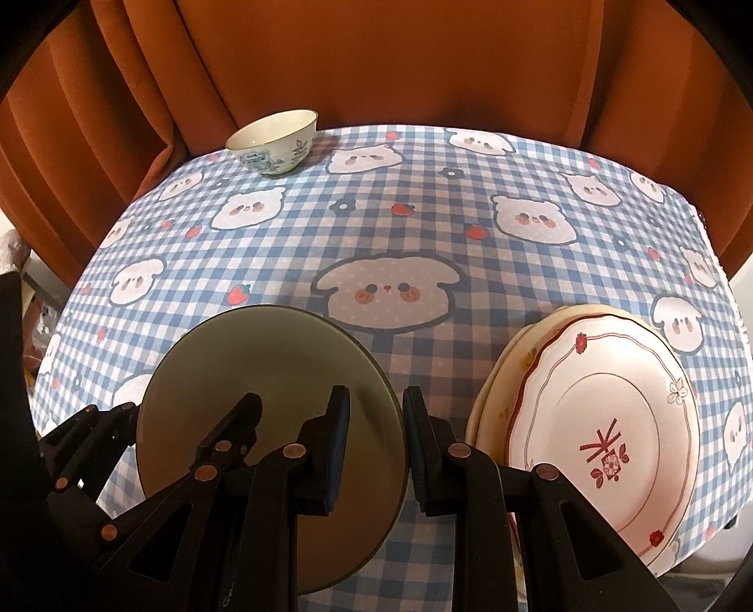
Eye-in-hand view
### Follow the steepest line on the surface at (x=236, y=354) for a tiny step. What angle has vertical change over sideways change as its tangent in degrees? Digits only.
56

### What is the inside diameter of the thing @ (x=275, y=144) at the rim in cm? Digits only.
11.5

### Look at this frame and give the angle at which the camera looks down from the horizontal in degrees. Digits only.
57

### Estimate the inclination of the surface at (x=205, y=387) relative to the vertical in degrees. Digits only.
31

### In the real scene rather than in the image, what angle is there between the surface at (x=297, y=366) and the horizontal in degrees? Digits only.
52

